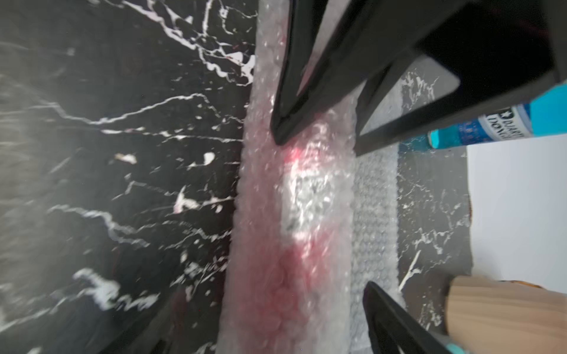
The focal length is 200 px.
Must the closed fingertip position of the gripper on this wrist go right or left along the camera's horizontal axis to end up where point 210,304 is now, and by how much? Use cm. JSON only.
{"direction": "left", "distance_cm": 4.3}

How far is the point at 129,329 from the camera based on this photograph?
6.2cm

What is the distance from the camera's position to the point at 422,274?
0.997 ft

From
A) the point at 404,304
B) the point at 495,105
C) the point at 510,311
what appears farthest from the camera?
the point at 510,311

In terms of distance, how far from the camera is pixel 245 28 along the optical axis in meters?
0.142

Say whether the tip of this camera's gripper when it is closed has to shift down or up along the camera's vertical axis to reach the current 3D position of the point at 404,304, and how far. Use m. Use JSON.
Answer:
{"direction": "down", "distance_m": 0.106}

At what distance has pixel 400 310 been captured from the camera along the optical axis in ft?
0.248

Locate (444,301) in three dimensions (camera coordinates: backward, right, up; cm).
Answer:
(-35.7, 30.4, -20.6)

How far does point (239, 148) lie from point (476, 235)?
2.017 feet

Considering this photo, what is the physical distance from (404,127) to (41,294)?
0.597ft

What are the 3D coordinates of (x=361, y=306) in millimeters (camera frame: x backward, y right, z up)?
(-212, 92, -128)

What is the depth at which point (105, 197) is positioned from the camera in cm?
10.0

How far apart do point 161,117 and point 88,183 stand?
0.047 m

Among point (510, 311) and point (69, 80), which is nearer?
point (69, 80)

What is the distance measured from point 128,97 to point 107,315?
0.105m

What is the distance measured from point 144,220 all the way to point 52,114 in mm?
60

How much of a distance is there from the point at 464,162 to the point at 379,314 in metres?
0.510

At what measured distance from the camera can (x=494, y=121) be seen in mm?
258

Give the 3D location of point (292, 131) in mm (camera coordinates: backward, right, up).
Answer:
(-92, 8, 21)

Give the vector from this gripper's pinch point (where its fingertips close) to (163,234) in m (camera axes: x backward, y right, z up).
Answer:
(-0.018, -0.065, 0.021)

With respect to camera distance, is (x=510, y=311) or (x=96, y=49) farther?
(x=510, y=311)

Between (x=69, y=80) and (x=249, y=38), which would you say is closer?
(x=69, y=80)

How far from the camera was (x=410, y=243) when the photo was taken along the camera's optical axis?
283 millimetres

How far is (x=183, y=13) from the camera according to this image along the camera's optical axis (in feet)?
0.393

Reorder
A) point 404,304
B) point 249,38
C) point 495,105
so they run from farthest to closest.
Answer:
point 404,304, point 249,38, point 495,105

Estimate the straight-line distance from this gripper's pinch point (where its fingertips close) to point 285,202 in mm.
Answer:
40

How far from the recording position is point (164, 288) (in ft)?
0.373
